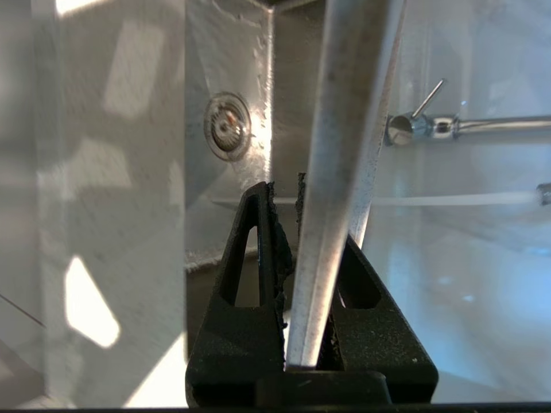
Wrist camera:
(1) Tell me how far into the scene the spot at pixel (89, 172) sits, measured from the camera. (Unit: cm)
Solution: The camera is 23.0 cm from the spot at pixel (89, 172).
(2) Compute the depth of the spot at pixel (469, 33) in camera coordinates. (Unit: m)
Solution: I'd estimate 0.627 m.
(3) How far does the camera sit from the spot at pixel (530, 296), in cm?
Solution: The camera is 60.6 cm from the spot at pixel (530, 296).
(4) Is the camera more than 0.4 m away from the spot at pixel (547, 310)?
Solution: yes
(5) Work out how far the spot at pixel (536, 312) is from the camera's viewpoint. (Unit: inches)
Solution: It's roughly 23.7 in from the lens.
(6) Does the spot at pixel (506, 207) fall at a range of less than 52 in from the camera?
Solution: yes
